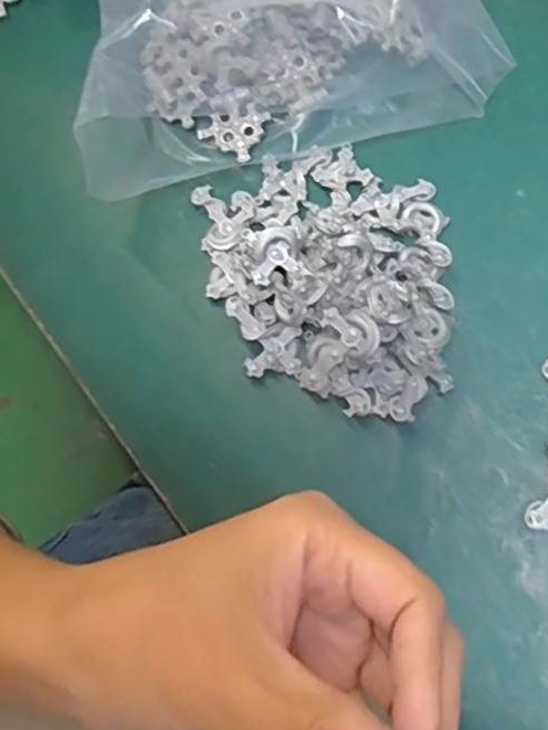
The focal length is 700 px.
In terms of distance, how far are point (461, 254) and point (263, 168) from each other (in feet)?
0.400

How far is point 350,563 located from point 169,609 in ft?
0.157

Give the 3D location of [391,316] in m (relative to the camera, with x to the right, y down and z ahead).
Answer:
(0.055, -0.024, 0.323)

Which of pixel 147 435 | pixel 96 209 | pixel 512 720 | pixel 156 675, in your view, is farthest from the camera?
pixel 96 209

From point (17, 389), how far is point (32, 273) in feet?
2.772

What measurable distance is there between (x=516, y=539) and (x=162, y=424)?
6.93 inches

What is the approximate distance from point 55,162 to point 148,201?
0.214ft

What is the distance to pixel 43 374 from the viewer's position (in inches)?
47.29

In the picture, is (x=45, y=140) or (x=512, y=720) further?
(x=45, y=140)

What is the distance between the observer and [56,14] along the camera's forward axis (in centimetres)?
44.4

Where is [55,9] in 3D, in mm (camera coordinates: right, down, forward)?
(-145, -236, 445)

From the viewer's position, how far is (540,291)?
354 mm

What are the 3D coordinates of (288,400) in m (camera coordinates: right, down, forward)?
(0.009, 0.015, 0.359)

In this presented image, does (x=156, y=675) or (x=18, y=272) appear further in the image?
(x=18, y=272)

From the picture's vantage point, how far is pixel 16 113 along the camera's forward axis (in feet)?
1.429

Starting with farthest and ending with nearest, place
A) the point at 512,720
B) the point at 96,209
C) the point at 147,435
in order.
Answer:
the point at 96,209
the point at 147,435
the point at 512,720

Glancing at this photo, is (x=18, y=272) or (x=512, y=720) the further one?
(x=18, y=272)

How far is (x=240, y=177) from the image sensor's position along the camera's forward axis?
39.1cm

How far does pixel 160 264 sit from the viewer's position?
39.2 centimetres

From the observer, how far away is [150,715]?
0.192m

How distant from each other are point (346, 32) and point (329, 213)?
0.123 m

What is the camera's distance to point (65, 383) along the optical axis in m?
1.212

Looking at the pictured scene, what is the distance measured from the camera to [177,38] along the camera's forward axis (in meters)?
0.388
